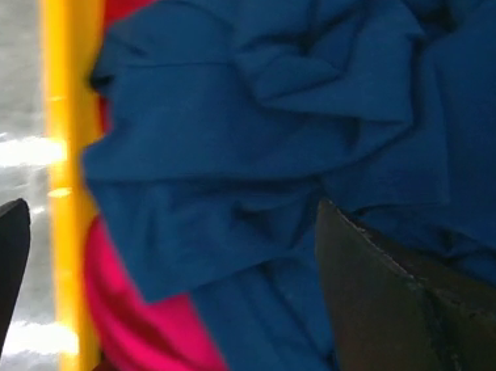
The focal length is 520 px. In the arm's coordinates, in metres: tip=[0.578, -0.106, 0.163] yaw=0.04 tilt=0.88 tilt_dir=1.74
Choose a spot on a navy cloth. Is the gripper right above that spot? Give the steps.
Navy cloth: pixel (415, 91)
Spot straight below the gripper: (200, 193)
Gap right in the image: about 0.082 m
Gap up in the image: about 0.041 m
Image right, in the arm's axes = (cos(yaw), sin(yaw)) = (cos(0.04), sin(0.04)) = (0.999, 0.040)
Image up, in the arm's axes = (-sin(yaw), cos(yaw)) = (-0.040, 0.999)
Move = gap right * image right + gap up * image up = 0.082 * (0.999, 0.040) + 0.041 * (-0.040, 0.999) = (0.080, 0.044) m
New position = tip + move = (0.578, -0.106) + (0.080, 0.044) = (0.658, -0.062) m
Length of the move = sqrt(0.080^2 + 0.044^2) = 0.091 m
Lined up (within 0.02 m)? 0.091 >= 0.02, so no
